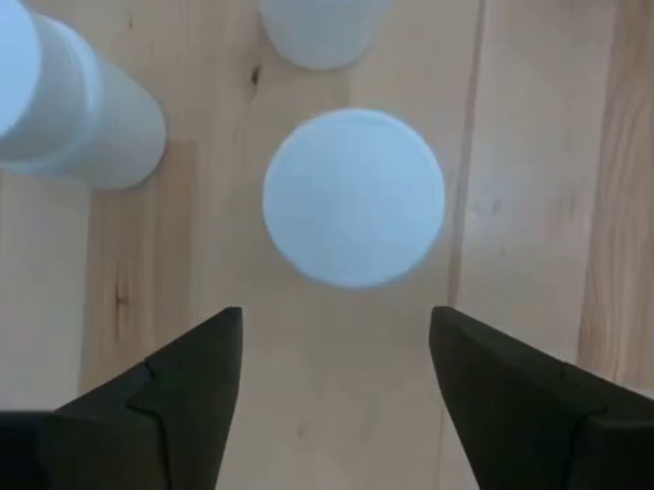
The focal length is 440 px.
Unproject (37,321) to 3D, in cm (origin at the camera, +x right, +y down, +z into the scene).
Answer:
(-10.6, 2.8, 15.4)

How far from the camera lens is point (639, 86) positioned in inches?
6.22

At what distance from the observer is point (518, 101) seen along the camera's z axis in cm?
15.7

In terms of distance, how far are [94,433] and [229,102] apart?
0.132 m

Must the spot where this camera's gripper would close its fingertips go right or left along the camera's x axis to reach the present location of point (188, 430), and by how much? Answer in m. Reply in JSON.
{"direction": "left", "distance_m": 0.024}

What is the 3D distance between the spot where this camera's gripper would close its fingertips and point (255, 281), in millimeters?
55

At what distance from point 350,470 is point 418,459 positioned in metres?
0.025

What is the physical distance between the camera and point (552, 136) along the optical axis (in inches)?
6.21

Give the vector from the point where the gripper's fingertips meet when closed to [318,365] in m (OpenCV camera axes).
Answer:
(-0.006, 0.024, 0.048)

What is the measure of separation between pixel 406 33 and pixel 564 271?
0.326 feet

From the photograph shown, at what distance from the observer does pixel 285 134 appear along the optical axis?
15.5 cm

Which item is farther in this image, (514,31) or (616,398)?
(514,31)

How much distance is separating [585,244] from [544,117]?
46 mm

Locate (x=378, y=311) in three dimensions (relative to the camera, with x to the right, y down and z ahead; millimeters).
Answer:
(18, 23, 158)

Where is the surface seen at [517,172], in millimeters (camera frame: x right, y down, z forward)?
(65, -25, 158)

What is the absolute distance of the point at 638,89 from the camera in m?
0.158

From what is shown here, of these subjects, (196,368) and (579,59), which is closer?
(196,368)

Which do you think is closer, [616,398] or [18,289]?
[616,398]

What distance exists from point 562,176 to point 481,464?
111 mm

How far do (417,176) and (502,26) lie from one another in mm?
102

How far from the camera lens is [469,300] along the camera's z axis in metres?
0.159

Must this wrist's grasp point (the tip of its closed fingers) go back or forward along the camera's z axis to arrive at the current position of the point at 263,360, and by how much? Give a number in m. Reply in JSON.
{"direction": "forward", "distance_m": 0.047}

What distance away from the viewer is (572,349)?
0.160 metres

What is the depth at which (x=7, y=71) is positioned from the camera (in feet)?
0.273

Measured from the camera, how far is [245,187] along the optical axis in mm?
155
